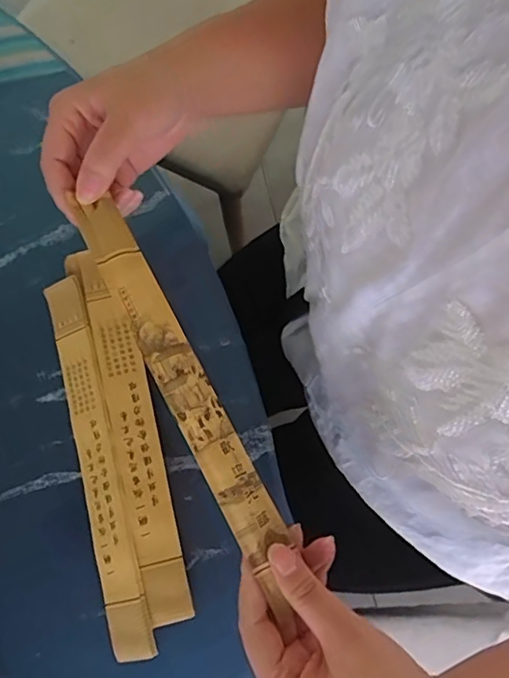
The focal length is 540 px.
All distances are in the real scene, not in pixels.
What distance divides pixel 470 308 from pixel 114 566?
0.907 feet

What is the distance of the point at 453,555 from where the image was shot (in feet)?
1.615

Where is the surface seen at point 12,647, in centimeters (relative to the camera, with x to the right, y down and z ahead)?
(-16.3, 20.7, 36.6)

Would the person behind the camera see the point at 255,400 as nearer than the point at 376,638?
No

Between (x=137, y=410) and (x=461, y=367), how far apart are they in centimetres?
21.8

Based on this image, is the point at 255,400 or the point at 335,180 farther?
the point at 255,400

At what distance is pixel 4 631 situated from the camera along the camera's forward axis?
1.208ft

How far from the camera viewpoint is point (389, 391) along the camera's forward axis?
0.322 metres

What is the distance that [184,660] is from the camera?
1.166ft

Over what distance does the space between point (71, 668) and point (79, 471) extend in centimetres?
12.7

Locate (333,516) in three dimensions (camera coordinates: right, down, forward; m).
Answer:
(0.093, 0.210, 0.642)

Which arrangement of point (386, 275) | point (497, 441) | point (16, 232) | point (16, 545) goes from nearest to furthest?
1. point (497, 441)
2. point (386, 275)
3. point (16, 545)
4. point (16, 232)

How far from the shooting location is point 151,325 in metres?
0.300

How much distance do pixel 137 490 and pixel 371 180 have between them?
0.247m

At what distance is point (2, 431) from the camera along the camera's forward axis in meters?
0.398

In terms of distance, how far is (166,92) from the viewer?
0.323 metres

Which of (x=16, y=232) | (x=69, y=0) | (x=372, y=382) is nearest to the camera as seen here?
(x=372, y=382)

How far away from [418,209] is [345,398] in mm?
176

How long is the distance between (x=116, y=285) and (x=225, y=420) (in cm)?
9.7

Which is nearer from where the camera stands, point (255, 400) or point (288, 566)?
point (288, 566)

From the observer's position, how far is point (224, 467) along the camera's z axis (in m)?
0.293

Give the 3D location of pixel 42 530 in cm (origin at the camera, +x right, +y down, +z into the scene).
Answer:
(-14.9, 13.5, 38.3)

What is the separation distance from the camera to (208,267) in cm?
43.5
